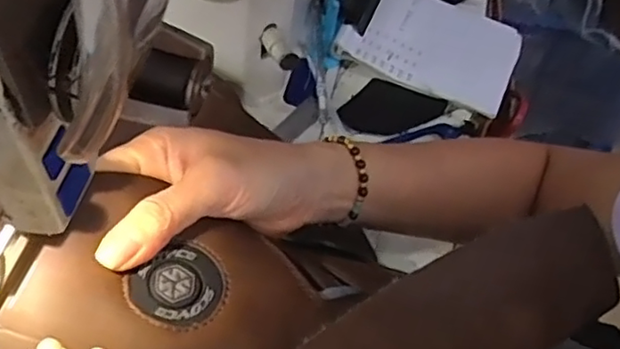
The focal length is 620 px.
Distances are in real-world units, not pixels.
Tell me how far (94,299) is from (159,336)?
0.091ft

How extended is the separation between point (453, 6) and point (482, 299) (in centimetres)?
34.5

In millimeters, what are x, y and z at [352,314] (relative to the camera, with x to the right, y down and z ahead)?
(17, 56, 249)

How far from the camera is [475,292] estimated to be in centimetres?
27.2

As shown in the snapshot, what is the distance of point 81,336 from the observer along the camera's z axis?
22.6 centimetres

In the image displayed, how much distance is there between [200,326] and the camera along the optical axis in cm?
24.1

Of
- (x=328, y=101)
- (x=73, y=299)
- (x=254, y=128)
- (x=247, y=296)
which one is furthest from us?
(x=328, y=101)

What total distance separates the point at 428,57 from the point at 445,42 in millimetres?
26

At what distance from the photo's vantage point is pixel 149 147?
0.894 ft

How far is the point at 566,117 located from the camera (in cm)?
85.1

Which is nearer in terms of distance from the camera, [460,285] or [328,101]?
[460,285]

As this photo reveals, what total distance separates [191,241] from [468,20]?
375mm

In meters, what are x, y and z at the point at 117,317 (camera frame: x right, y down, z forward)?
(-0.073, 0.054, 0.233)

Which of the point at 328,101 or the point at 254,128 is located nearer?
the point at 254,128

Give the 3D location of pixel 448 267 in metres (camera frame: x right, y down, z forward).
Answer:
(0.060, 0.040, 0.273)

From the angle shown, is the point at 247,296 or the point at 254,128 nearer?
the point at 247,296

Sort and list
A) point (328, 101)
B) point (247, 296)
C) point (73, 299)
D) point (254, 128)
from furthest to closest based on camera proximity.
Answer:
point (328, 101) → point (254, 128) → point (247, 296) → point (73, 299)

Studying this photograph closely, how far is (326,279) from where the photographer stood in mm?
287

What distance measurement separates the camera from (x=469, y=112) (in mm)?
495

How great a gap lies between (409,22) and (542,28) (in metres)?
0.30

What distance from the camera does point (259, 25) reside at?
1.418 feet

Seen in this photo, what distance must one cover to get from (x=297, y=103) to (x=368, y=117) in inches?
2.27

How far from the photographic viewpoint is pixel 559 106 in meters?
0.83
